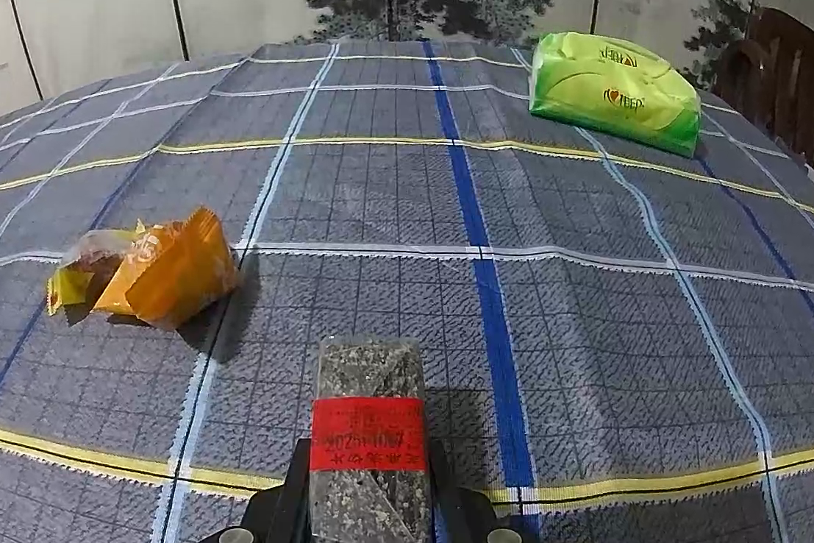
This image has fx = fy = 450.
Prompt: Sweeping across the image from its right edge, which of the green pack at (591, 82) or the red label at (354, 430) would the gripper draw level with first?
Response: the green pack

Prompt: Seen from the camera, which direction should I sweep my arm to get from the red label at (354, 430) over to the green pack at (591, 82): right or left?
Response: right

Prompt: Which one would leave more free room on a small plate if set down on it, the green pack at (591, 82) or the red label at (354, 430)?
Response: the red label

